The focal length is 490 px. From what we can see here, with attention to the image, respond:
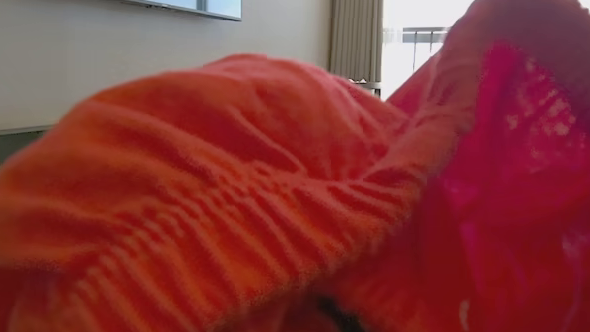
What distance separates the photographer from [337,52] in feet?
11.337

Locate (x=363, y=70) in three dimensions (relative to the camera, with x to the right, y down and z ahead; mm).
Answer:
(474, -658, 3383)

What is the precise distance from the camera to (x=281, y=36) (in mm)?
2952

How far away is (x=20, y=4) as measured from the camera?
149.7 cm

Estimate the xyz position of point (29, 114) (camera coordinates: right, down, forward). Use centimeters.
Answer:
(-84.3, -16.4, 156.3)

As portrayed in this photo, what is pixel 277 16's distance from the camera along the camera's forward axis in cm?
288.4

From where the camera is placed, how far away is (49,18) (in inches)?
62.63

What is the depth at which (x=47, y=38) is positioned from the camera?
62.67 inches

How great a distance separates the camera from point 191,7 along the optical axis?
209.5 centimetres

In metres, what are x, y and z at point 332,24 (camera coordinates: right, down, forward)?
(0.266, -0.995, 3.442)

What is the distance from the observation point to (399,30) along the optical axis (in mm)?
3455

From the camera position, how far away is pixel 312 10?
10.704ft
